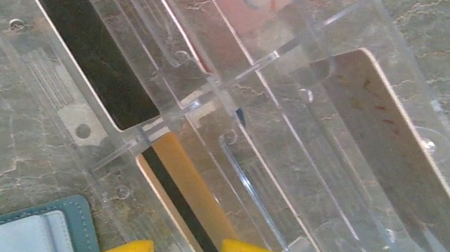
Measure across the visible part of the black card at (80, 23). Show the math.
True size ≈ 2.2 cm
Endpoints: (61, 36), (97, 14)
Apparent size = √((97 − 61)² + (36 − 14)²) = 42 px
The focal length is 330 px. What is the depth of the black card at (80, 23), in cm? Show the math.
Depth = focal length × true size / apparent size = 330 × 2.2 / 42 = 17.3 cm
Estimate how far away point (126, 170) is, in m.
0.168
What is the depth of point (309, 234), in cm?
18.7
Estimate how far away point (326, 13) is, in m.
0.200
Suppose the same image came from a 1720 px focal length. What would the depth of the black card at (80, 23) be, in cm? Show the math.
Depth = focal length × true size / apparent size = 1720 × 2.2 / 42 = 90.1 cm
